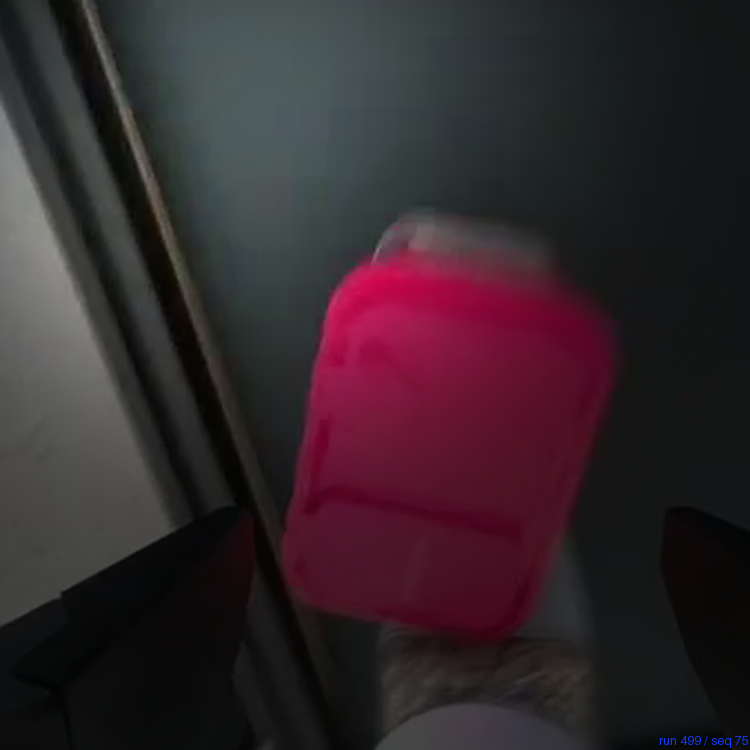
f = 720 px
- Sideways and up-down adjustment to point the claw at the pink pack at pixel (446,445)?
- Left: 0.3 cm and up: 0.9 cm
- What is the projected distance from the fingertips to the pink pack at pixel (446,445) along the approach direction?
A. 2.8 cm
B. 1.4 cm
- B. 1.4 cm
